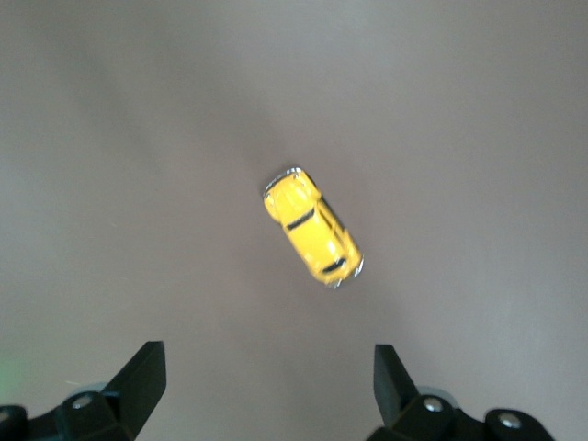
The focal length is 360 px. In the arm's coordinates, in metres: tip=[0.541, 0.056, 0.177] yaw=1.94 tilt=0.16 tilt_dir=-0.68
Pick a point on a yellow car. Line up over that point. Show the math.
Yellow car: pixel (295, 202)
Where the gripper would land: (305, 257)
Error right in the picture ~ -0.008 m
Error up in the picture ~ 0.048 m
Picture right, in the arm's axes = (cos(yaw), sin(yaw)) = (cos(1.94), sin(1.94)) = (-0.361, 0.933)
Picture up, in the arm's axes = (-sin(yaw), cos(yaw)) = (-0.933, -0.361)
Move = error right * picture right + error up * picture up = -0.008 * (-0.361, 0.933) + 0.048 * (-0.933, -0.361) = (-0.042, -0.025) m
Goal = tip + move = (0.541, 0.056) + (-0.042, -0.025) = (0.499, 0.031) m
Distance to move = sqrt((-0.042)**2 + (-0.025)**2) = 0.049 m
Already lined up (within 0.02 m)? 0.049 >= 0.02, so no
